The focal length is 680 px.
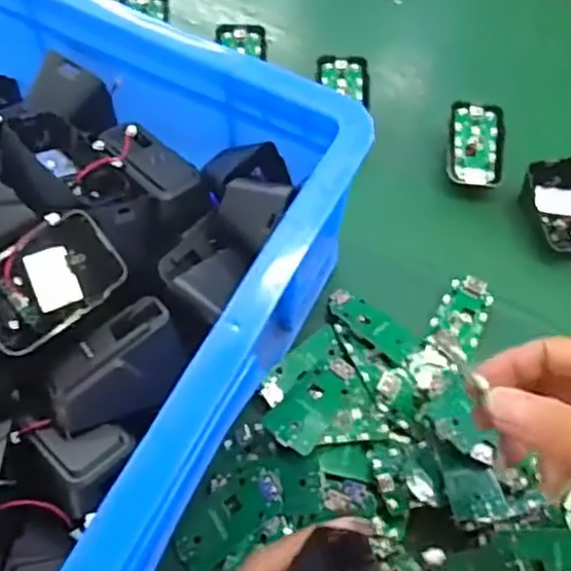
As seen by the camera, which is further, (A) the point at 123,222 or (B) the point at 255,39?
(B) the point at 255,39

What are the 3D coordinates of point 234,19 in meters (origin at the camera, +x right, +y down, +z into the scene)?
(-0.050, -0.256, 0.627)

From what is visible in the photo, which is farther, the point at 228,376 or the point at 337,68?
the point at 337,68

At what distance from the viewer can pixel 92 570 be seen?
260mm

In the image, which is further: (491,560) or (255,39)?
(255,39)

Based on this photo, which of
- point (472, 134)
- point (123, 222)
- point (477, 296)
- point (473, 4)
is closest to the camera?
point (123, 222)

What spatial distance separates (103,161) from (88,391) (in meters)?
0.136

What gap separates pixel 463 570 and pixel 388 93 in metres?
0.654

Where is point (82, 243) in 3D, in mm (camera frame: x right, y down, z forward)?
(-101, -22, 343)

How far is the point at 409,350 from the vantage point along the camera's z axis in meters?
0.448

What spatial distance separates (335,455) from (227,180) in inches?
6.59

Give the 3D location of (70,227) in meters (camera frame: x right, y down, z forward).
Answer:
(-0.107, -0.030, 0.340)

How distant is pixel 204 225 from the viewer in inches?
15.68

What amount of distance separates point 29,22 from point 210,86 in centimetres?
13.3

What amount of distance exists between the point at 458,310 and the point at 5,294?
280 millimetres

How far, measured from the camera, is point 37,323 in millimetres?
335

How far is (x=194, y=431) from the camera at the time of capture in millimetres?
286

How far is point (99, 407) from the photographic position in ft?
1.054

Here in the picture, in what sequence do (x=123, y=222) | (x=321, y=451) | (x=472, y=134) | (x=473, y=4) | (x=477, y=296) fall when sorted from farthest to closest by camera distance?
(x=473, y=4), (x=472, y=134), (x=477, y=296), (x=321, y=451), (x=123, y=222)

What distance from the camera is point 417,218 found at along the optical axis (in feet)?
3.021

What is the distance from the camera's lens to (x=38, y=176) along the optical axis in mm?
360

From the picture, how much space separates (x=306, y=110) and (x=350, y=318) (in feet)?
0.488

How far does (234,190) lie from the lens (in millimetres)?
378
